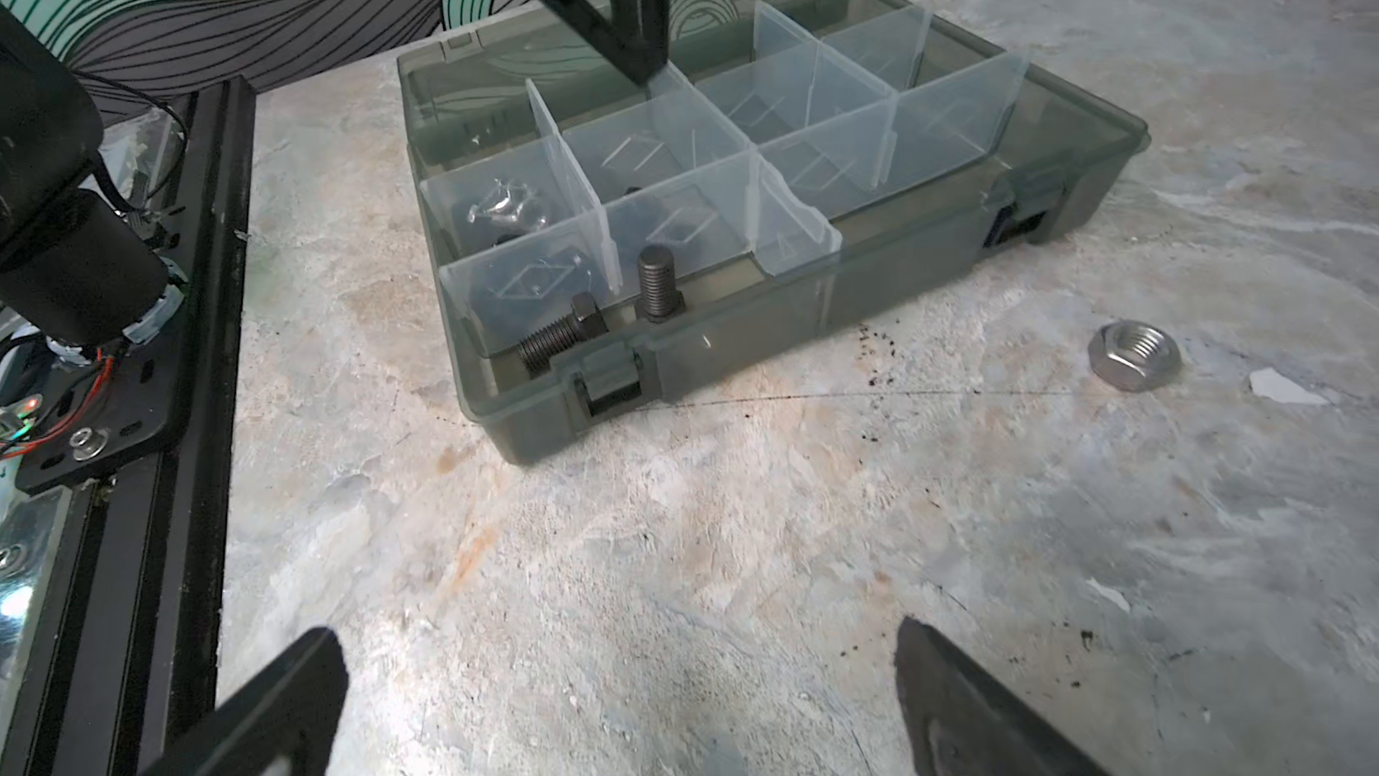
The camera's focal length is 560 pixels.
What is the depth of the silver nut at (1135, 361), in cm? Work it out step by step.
True size ≈ 2.6 cm
Opposite edges: (1135, 321), (1135, 391)
Size in pixels = 391 - 321 = 70 px
Distance = focal length * true size / size in pixels = 560 * 2.6 / 70 = 20.8 cm
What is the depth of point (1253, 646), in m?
0.16
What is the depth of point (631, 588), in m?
0.20
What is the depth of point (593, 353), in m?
0.20
